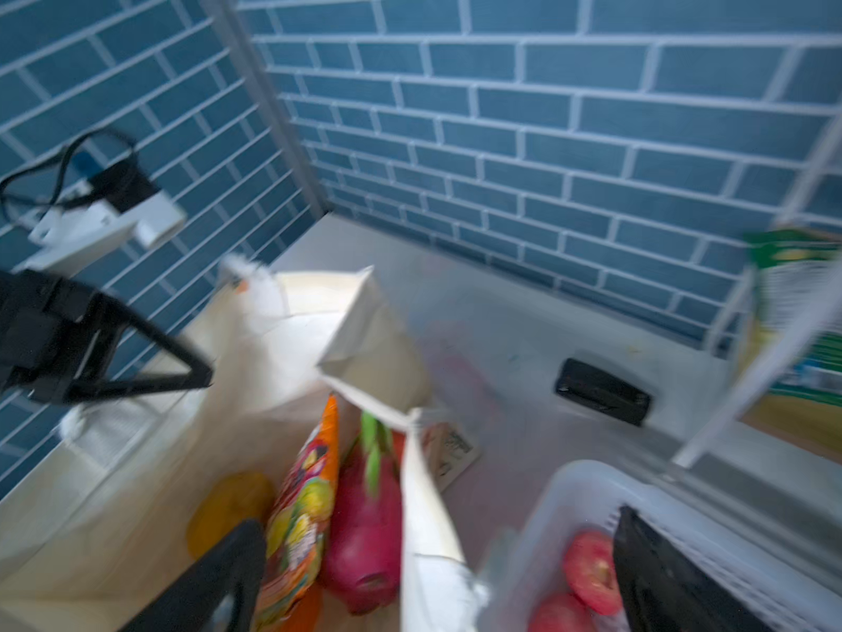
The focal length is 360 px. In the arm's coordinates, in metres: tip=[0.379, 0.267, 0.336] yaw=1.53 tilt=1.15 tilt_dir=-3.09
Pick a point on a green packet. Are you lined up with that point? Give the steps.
Green packet: pixel (797, 255)
Spot straight below the gripper: (471, 582)
Gap right in the picture: about 0.270 m
Gap up in the picture: about 0.196 m
Picture right, in the arm's axes = (cos(yaw), sin(yaw)) = (cos(1.53), sin(1.53)) = (0.041, 0.999)
Picture up, in the arm's axes = (-sin(yaw), cos(yaw)) = (-0.999, 0.041)
Move = gap right * picture right + gap up * picture up = 0.270 * (0.041, 0.999) + 0.196 * (-0.999, 0.041) = (-0.185, 0.278) m
New position = tip + move = (0.379, 0.267) + (-0.185, 0.278) = (0.194, 0.545) m
Distance to move = sqrt((-0.185)^2 + 0.278^2) = 0.334 m
Lined up (within 0.02 m)? 0.334 >= 0.02, so no
